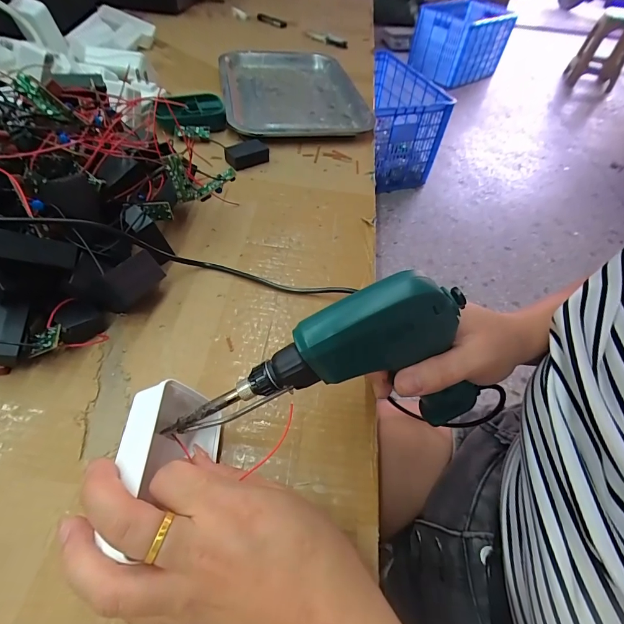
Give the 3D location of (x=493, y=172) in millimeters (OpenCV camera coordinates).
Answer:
(1136, -872, 2261)

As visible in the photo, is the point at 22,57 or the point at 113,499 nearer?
the point at 113,499

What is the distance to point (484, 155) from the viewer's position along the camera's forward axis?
2467mm

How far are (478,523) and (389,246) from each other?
1455mm

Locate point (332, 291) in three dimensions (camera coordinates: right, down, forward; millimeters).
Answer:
(19, -19, 323)

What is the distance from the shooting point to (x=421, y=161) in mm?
1927

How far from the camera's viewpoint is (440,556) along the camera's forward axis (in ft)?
1.024

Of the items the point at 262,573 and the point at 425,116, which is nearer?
the point at 262,573

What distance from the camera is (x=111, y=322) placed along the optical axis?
295 mm

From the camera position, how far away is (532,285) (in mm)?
1606

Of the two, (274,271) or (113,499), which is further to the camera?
(274,271)

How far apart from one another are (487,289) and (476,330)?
1472 millimetres

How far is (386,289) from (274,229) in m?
0.216

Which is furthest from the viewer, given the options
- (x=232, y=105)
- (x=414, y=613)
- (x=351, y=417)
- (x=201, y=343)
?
(x=232, y=105)

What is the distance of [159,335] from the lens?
0.955 feet

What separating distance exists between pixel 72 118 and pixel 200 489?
318 millimetres

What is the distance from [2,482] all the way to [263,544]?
0.177 m

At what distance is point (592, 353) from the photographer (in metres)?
0.220

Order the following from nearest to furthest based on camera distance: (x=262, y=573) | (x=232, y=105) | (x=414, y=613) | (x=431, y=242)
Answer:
(x=262, y=573), (x=414, y=613), (x=232, y=105), (x=431, y=242)

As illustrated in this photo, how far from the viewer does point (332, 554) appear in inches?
6.58

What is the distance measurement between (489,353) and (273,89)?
58.0cm

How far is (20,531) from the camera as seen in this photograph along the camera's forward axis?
0.671 ft

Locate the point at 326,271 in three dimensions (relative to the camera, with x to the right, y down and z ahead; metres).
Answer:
(0.014, -0.040, 0.352)
